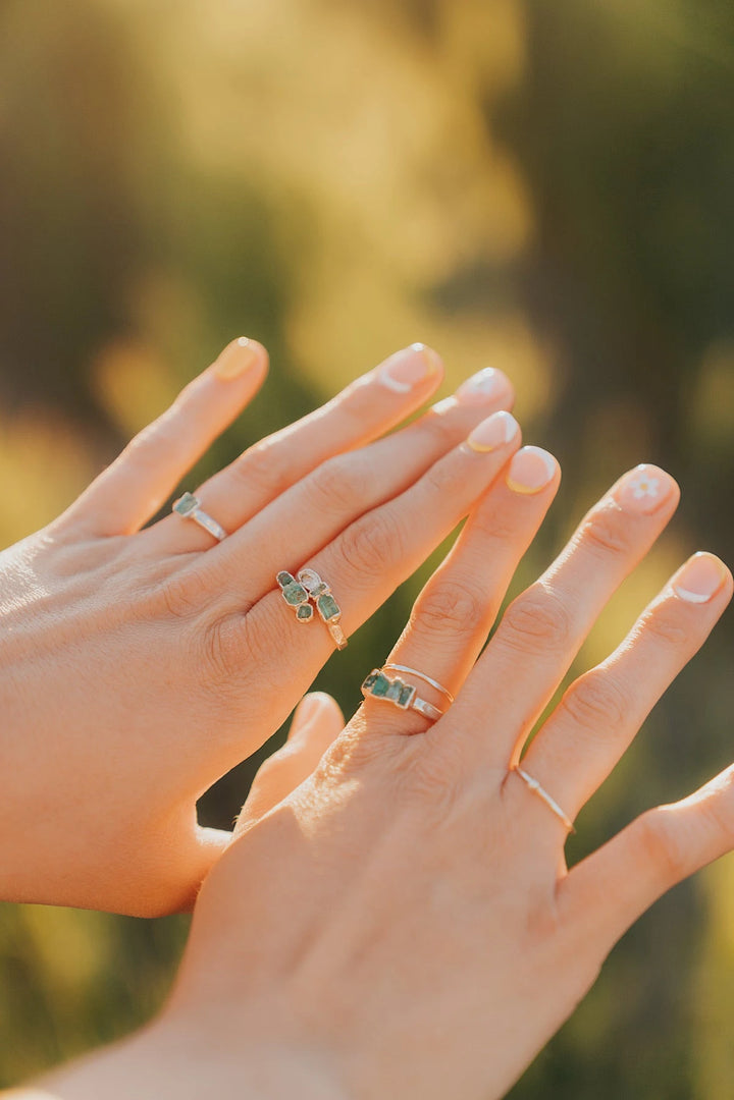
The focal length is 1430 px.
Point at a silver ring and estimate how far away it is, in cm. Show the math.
Pixel: (399, 695)
Edges: (365, 678), (442, 716)
Size in pixels = √((442 - 365)² + (716 - 678)²) = 86 px
Real size ≈ 1.9 cm
Distance from the camera = focal length × real size / size in pixels = 1430 × 1.9 / 86 = 31.6 cm
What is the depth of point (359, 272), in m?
0.406
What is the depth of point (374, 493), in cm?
34.7
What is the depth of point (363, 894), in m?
0.293
